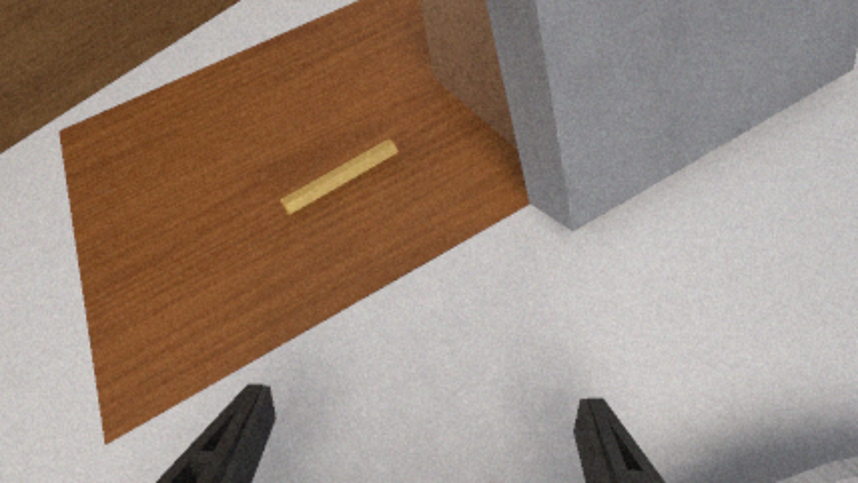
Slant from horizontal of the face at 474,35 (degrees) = 90
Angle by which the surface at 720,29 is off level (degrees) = 75
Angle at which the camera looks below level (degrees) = 49
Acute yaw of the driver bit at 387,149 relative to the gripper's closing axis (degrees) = 37
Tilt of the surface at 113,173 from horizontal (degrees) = 0
